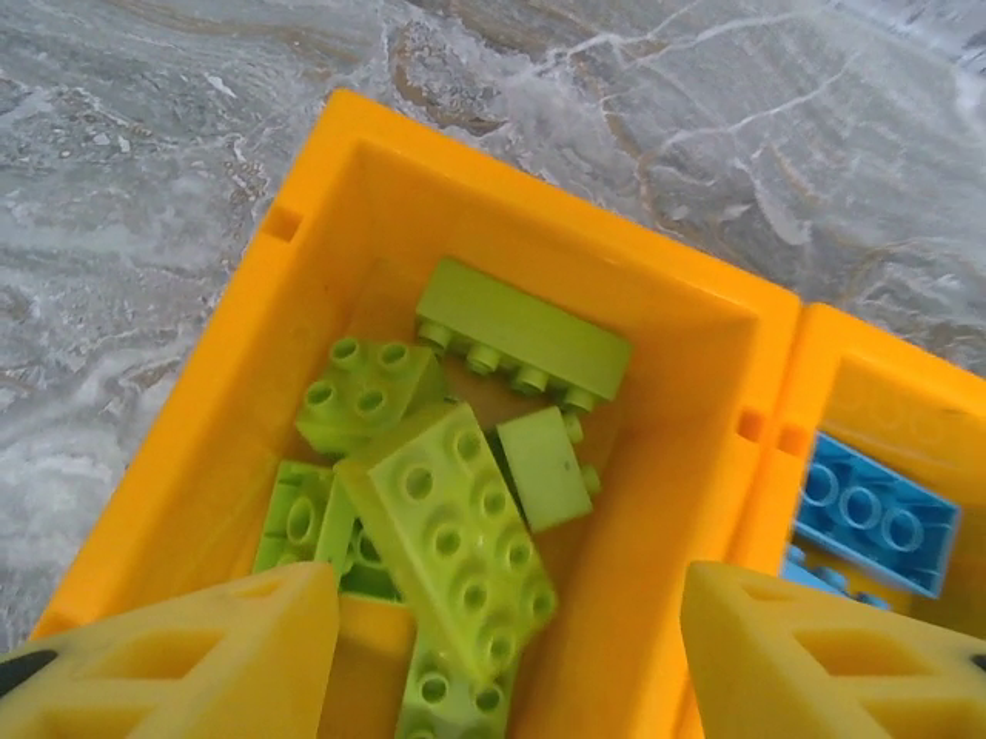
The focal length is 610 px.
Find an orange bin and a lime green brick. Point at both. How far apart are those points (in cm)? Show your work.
Orange bin: at (381, 196), depth ≈ 15.2 cm
Lime green brick: at (425, 488), depth ≈ 14.2 cm
Gap in the image plane ≈ 7.3 cm
Depth gap = 15.2 - 14.2 = 1.0 cm
Straight-line distance = √(gap in the image plane² + depth gap²) = √(7.3² + 1.0²) = 7.4 cm
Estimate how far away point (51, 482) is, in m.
0.183
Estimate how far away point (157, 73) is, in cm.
21.1
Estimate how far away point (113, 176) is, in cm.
20.2
